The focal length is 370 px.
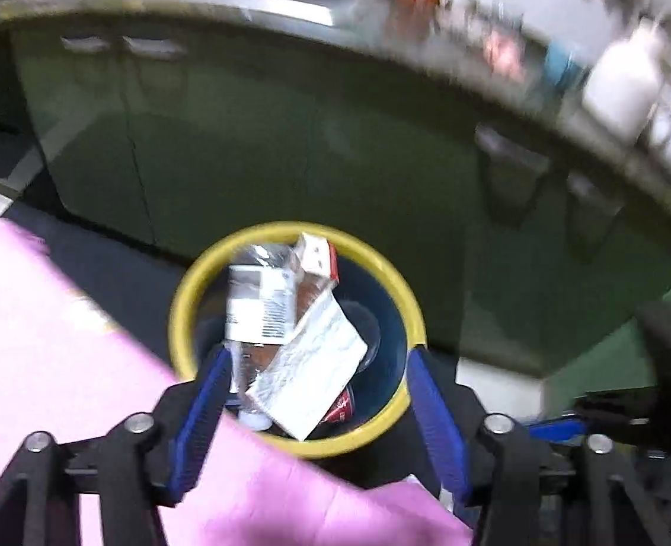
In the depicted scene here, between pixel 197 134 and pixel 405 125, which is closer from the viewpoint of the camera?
pixel 405 125

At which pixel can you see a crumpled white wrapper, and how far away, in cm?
[316,370], 34.3 cm

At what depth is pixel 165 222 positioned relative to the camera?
0.887 meters

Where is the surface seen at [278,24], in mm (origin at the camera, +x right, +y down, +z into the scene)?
(-78, -356, 433)

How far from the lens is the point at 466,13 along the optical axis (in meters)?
0.675

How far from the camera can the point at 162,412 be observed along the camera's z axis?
77 millimetres

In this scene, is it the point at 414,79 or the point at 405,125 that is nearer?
the point at 414,79

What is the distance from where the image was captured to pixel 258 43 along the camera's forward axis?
1.510ft

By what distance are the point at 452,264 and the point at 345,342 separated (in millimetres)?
465

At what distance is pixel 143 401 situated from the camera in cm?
20.7

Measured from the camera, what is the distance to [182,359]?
271mm

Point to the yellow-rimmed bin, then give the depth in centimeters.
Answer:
(197, 289), 31.6 centimeters

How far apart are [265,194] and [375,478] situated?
73.7cm

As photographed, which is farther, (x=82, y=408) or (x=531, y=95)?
(x=531, y=95)

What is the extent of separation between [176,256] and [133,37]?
2.170ft

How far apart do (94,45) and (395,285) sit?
67.7 cm

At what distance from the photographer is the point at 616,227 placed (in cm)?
54.6

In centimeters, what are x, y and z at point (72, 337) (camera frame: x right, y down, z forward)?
(-19.1, 4.9, 21.3)

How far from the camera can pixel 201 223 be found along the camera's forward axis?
84.9 centimetres
